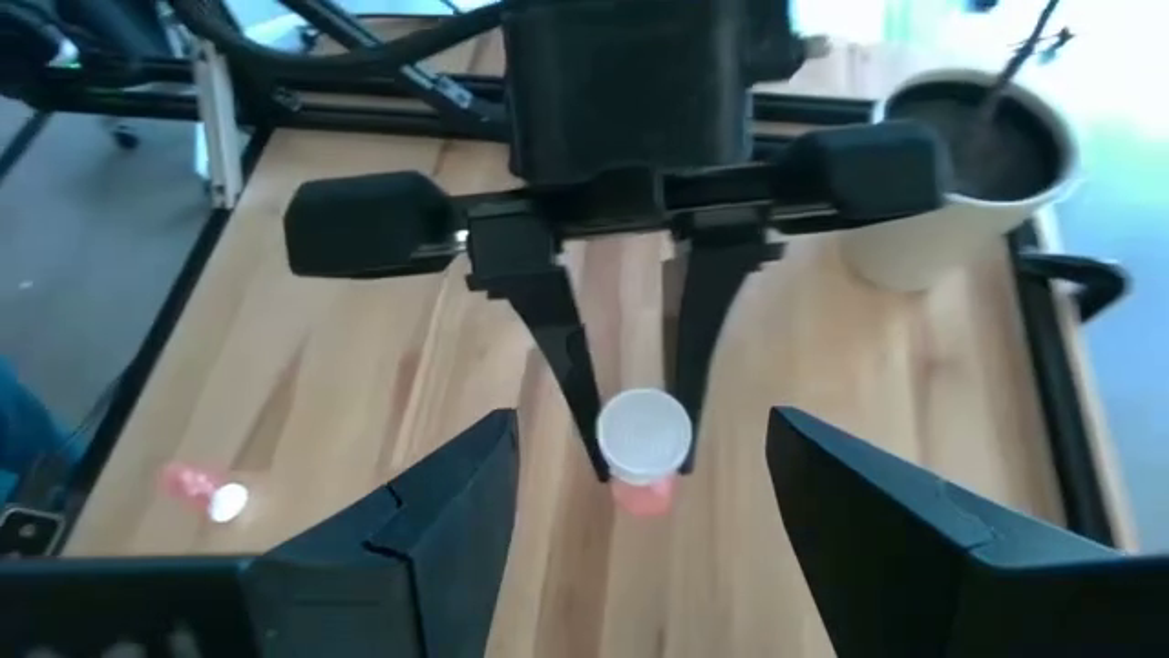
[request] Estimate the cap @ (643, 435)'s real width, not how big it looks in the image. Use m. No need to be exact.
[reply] about 0.03 m
